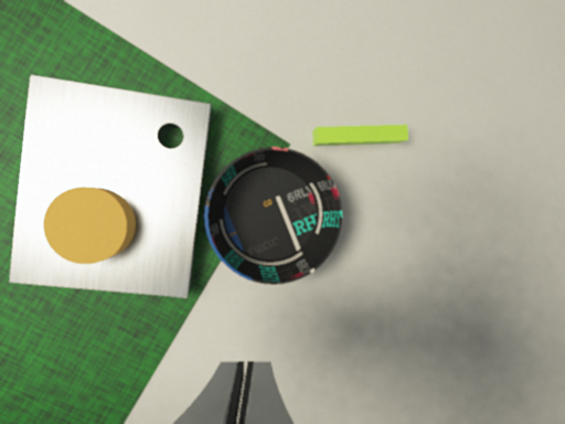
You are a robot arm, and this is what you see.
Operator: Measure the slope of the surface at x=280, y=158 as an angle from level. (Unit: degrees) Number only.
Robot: 76
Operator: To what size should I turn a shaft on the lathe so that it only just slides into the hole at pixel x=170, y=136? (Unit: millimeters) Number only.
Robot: 17
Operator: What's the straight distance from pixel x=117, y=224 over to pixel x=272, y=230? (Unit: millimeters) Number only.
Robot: 95
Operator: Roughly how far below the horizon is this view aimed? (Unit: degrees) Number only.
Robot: 83
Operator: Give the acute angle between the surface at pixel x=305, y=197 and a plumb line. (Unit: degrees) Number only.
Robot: 89
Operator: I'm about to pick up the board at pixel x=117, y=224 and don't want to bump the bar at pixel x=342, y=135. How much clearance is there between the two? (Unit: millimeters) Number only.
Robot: 69
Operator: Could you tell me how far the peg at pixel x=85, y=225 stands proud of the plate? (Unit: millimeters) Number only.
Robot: 15
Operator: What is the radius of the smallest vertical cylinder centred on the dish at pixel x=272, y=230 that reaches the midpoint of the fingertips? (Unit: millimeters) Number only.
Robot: 48
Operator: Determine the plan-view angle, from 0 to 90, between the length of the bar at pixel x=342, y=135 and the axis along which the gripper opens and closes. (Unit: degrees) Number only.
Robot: 3
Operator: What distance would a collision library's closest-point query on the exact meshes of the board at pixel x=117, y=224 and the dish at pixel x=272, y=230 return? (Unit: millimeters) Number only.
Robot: 9
